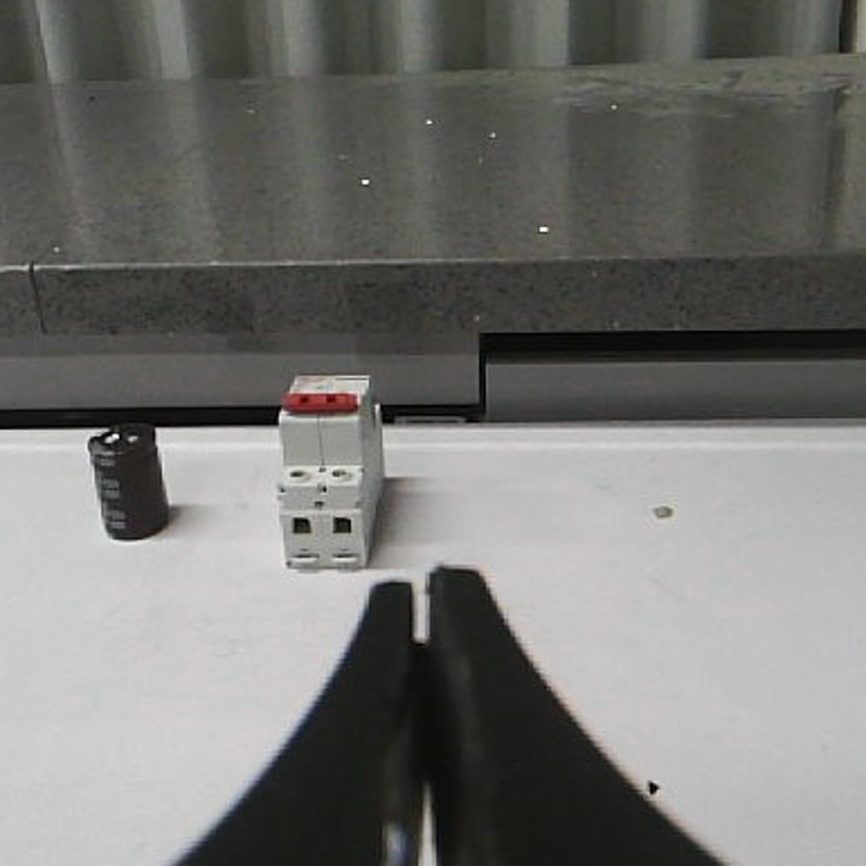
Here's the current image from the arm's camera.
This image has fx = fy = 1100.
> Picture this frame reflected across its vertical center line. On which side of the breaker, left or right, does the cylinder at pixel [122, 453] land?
right
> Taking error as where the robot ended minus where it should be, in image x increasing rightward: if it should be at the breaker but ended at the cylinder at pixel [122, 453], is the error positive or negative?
negative
